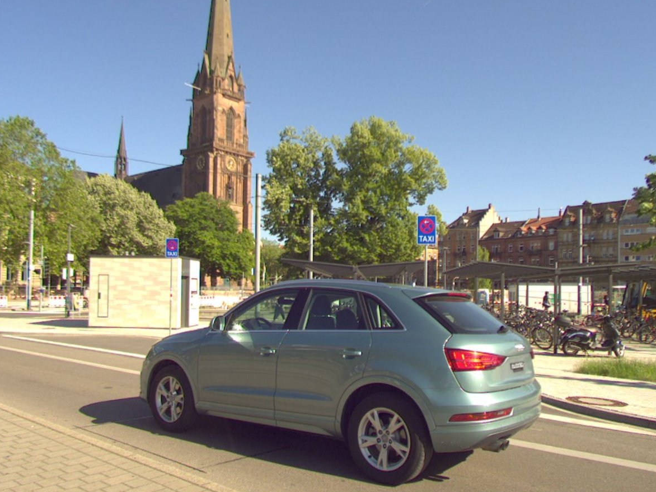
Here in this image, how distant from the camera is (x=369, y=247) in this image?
57.3m

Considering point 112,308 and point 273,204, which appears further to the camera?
point 273,204

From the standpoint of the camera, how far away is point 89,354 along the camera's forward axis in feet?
46.0

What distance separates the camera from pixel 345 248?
58.4 meters

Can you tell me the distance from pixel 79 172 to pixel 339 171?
31.5m

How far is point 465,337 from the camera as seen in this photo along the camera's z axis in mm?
4069

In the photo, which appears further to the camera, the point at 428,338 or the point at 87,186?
the point at 87,186

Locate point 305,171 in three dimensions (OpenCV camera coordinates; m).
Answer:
(-2.65, -8.23, 64.42)

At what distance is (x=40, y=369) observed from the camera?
35.3 ft

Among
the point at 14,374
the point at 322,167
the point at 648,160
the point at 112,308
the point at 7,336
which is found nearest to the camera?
the point at 14,374

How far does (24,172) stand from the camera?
202ft

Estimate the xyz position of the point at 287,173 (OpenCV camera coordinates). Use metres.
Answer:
(-4.59, -8.06, 64.48)

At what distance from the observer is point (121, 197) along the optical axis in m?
72.9

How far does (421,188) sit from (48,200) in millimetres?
41461

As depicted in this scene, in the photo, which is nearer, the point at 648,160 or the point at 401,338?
the point at 401,338

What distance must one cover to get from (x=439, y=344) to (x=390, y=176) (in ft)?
204

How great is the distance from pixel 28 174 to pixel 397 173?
135 feet

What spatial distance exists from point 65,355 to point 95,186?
64509 mm

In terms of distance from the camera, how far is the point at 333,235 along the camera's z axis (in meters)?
66.7

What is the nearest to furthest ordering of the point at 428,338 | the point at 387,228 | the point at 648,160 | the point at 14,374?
the point at 428,338
the point at 14,374
the point at 648,160
the point at 387,228

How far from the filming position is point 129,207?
72.0 m

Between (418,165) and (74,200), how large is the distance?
128 feet

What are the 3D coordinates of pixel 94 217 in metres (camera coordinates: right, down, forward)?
(-27.86, -3.31, 66.21)
